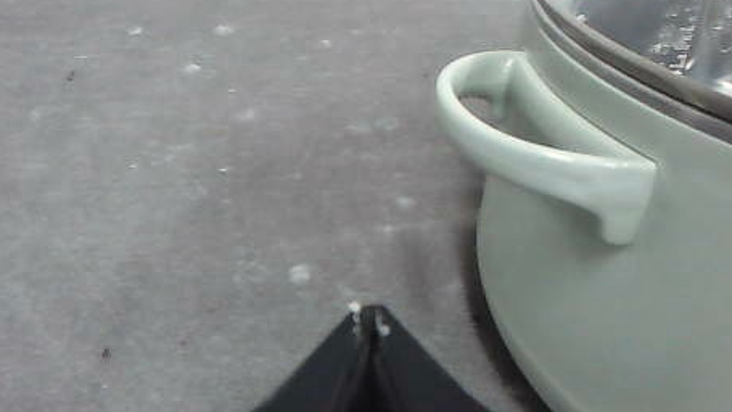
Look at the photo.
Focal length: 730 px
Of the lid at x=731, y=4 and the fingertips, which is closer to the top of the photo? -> the lid at x=731, y=4
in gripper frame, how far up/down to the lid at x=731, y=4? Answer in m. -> up 0.032
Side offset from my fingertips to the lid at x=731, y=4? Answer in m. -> right 0.160
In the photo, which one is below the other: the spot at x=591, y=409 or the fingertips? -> the spot at x=591, y=409
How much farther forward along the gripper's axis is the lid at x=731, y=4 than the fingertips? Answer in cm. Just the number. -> 21.7
